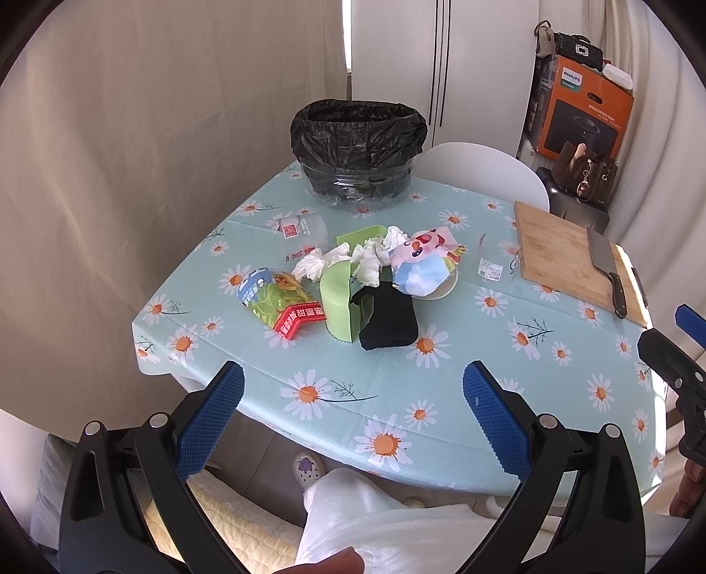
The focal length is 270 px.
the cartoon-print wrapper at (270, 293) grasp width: 2.8 inches
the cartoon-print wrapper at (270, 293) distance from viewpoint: 13.2 inches
